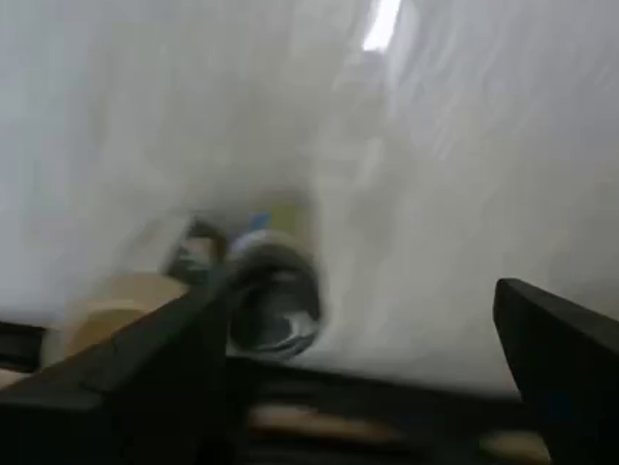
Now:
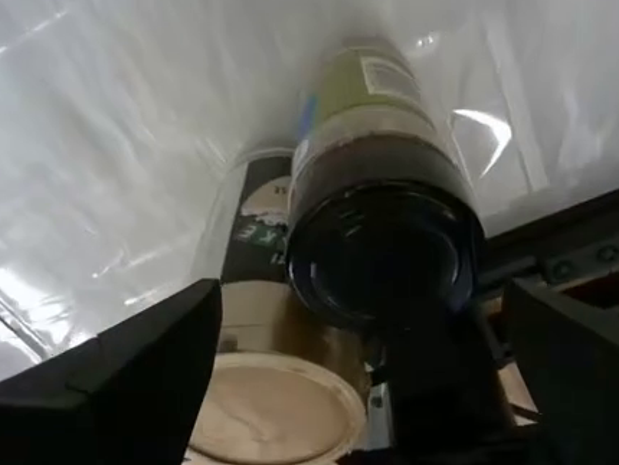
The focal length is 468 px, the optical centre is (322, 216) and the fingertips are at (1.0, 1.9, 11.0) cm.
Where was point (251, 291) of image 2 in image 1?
[165, 280]
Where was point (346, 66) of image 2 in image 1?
[288, 211]
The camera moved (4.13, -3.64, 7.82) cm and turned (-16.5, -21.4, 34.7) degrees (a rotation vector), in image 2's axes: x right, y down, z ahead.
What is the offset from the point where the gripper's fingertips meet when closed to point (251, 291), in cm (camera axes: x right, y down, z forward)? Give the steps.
Match in image 1: (165, 280)
Lens distortion: small
With the camera's turn undone = (165, 280) rotated by (16.5, 21.4, -34.7) degrees = (358, 174)
Shift in y = 174 - 291 = -117 px
Pixels from centre = 174 - 216 = -42 px
Depth = (focal length · move down - pixels from centre · move ahead) / shift = (468 · (-3.64) - (-42) · 7.82) / (-117) = (-1703.52 - (-328.44)) / (-117) = -1375.08 / (-117) = 11.8 cm
Right of the camera = (x - centre x) · depth / focal length = (251 - 322) · 11.8 / 468 = -1.8 cm
Down from the camera = (y - centre y) · depth / focal length = (291 - 216) · 11.8 / 468 = 1.9 cm
From the fingertips = (right, down, depth) - fingertips = (-1.8, 1.9, 11.8) - (1.0, 1.9, 11.0) = (-2.8, 0.0, 0.8) cm
If I closed now, would that point be between the fingertips? maybe
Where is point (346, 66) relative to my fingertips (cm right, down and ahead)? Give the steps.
Match in image 1: (288, 211)
Lens distortion: small
With the camera's turn undone = (288, 211) rotated by (16.5, 21.4, -34.7) degrees = (420, 43)
Shift in x = 420 - 346 = 74 px
Pixels from centre = 420 - 322 = 98 px
Depth = (focal length · move right - pixels from centre · move ahead) / shift = (468 · 4.13 - 98 · 7.82) / 74 = (1932.84 - 766.36) / 74 = 1166.48 / 74 = 15.8 cm
Right of the camera = (x - centre x) · depth / focal length = (346 - 322) · 15.8 / 468 = 0.8 cm
Down from the camera = (y - centre y) · depth / focal length = (66 - 216) · 15.8 / 468 = -5.1 cm
From the fingertips = (right, down, depth) - fingertips = (0.8, -5.1, 15.8) - (1.0, 1.9, 11.0) = (-0.2, -7.0, 4.8) cm
If I closed now, would that point be between the fingertips? no
